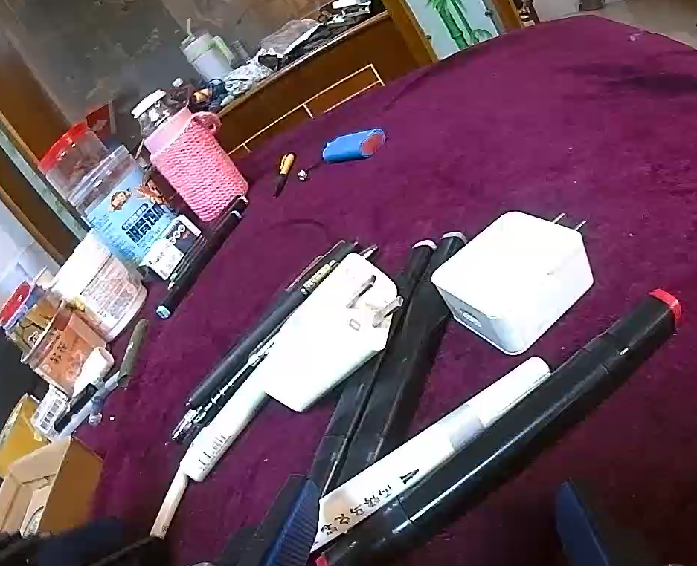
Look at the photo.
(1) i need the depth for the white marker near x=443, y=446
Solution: It's roughly 0.130m from the lens.
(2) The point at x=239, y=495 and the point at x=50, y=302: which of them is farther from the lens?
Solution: the point at x=50, y=302
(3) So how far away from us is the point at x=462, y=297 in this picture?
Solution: Depth: 0.164m.
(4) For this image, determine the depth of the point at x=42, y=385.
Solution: Its depth is about 0.542m.
